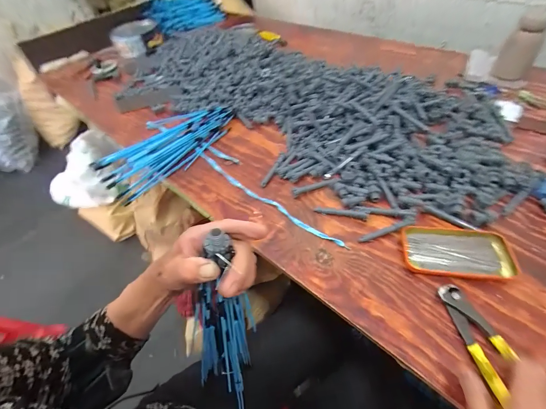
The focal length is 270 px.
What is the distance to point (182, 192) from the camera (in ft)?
1.86

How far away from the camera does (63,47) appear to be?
1170 mm

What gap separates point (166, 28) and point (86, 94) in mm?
647

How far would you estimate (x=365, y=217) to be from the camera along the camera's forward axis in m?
0.47

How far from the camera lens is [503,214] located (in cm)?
44.8

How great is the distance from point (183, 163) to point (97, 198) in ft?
3.10

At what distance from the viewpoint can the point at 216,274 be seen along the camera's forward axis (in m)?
0.25

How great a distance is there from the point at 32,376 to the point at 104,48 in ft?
5.05

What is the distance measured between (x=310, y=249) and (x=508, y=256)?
0.29 m

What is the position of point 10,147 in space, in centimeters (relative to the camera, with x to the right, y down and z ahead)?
(-202.9, -44.3, 205.0)

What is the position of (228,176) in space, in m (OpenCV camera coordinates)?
(-0.096, -0.061, 0.571)

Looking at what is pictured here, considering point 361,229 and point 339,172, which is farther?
point 339,172

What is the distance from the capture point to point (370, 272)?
40.6cm

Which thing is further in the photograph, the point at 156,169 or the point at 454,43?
the point at 454,43

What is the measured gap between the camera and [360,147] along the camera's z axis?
53.4 cm

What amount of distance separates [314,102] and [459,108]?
1.122 feet

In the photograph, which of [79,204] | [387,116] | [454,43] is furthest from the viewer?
[454,43]

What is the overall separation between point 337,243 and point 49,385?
0.40 meters

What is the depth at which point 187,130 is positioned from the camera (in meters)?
0.64

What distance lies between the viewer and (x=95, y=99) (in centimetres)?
101.3

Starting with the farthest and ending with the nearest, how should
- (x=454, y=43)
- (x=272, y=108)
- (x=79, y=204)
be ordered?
(x=454, y=43) → (x=79, y=204) → (x=272, y=108)

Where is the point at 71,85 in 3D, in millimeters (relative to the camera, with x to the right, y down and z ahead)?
(-816, -484, 1077)

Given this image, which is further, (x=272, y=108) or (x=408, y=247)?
(x=272, y=108)
